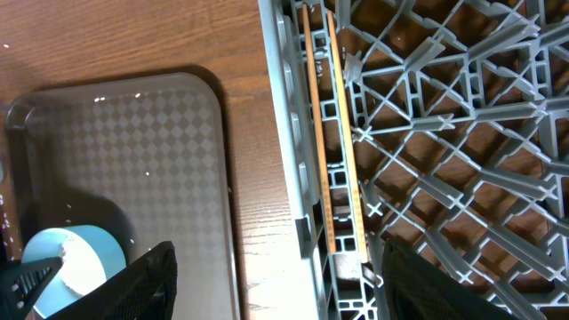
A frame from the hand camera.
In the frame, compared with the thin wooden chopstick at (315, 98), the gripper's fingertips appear lower.
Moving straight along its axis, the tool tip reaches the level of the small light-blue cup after 18.5 cm.
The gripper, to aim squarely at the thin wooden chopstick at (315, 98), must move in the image up.
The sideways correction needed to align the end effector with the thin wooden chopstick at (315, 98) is 3.0 cm right.
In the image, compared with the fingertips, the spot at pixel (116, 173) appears higher.
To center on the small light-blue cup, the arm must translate left.
